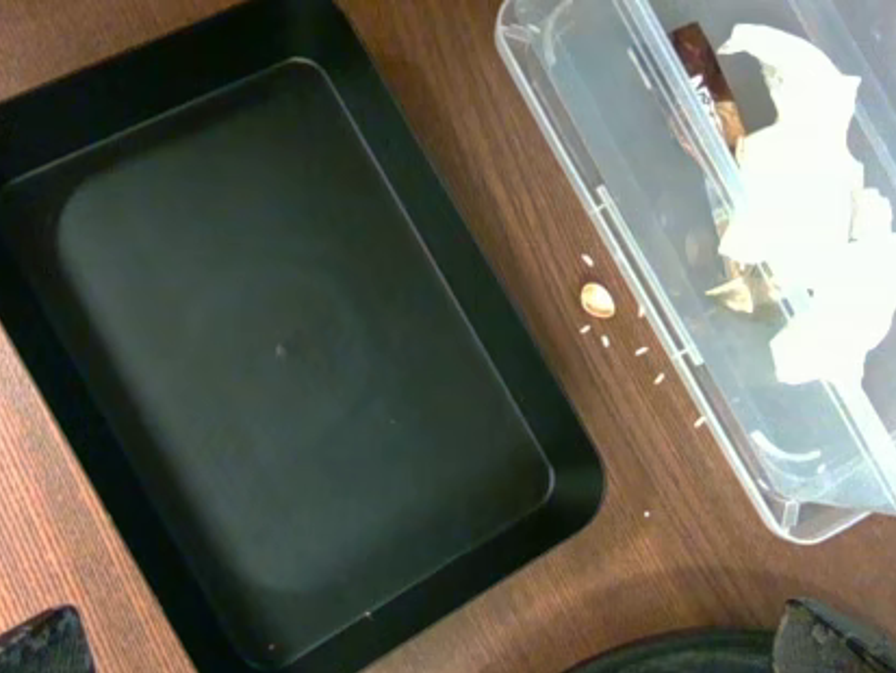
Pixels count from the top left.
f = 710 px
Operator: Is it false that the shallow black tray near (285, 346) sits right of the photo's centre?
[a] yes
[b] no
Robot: a
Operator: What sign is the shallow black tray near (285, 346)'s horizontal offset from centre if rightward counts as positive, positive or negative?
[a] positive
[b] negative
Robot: b
